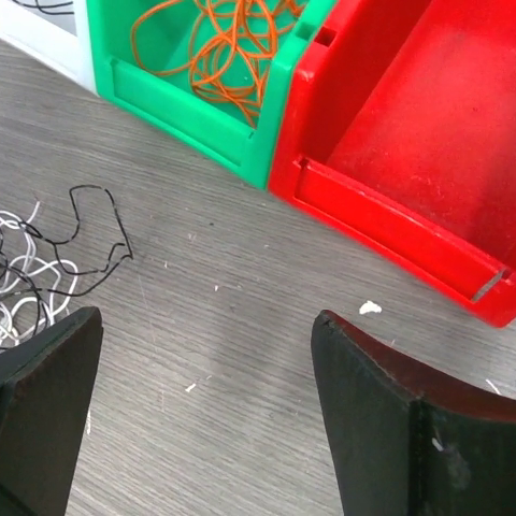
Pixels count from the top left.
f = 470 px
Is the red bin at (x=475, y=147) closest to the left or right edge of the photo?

Right

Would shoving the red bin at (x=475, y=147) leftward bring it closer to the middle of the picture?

Yes

